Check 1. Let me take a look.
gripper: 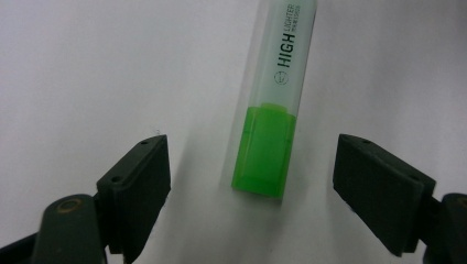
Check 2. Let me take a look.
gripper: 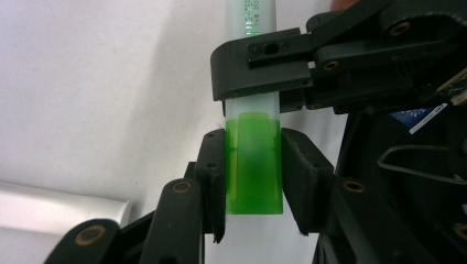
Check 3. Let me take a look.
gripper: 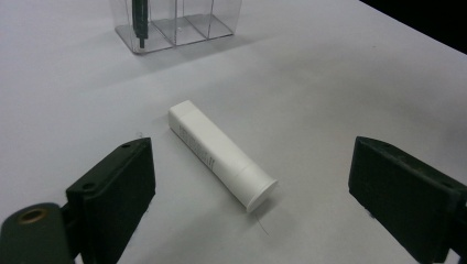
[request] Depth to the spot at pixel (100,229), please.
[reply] Around 0.062 meters.
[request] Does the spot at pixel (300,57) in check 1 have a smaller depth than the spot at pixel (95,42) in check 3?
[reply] Yes.
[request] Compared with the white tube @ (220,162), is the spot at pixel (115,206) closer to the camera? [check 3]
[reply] Yes.
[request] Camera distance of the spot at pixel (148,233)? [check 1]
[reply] Around 0.075 meters.
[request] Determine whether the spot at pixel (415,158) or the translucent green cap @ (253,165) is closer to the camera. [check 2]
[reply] The translucent green cap @ (253,165).
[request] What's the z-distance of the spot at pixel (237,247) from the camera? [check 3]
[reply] Around 0.136 meters.
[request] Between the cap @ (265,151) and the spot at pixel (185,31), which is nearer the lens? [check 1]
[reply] The cap @ (265,151).
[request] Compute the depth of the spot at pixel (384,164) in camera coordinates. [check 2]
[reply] Around 0.199 meters.
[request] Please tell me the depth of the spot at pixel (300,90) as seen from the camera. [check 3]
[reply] Around 0.245 meters.
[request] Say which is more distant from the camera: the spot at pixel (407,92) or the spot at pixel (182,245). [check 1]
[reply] The spot at pixel (407,92).
